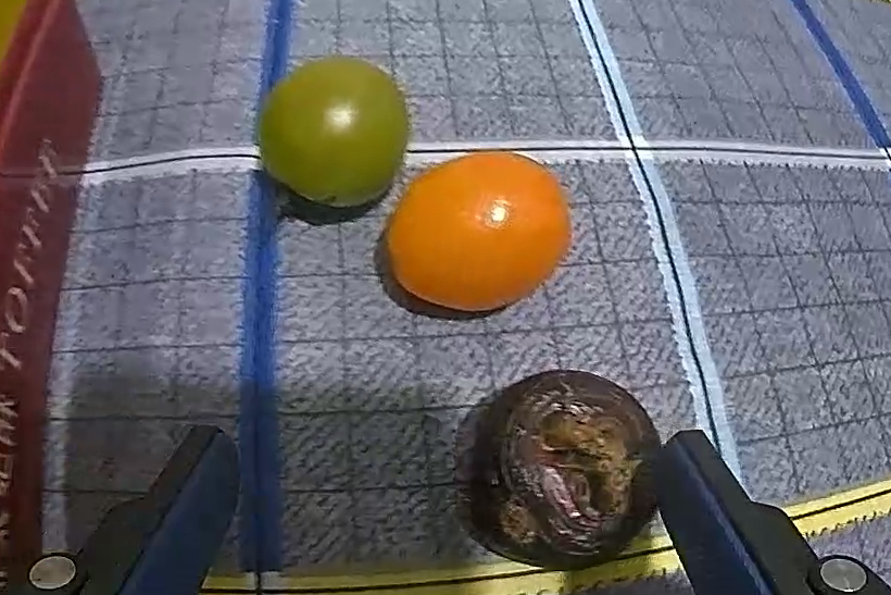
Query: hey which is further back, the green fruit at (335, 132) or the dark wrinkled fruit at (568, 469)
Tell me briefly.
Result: Probably the green fruit.
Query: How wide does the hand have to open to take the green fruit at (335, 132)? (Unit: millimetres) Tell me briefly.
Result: Looks like 35 mm.
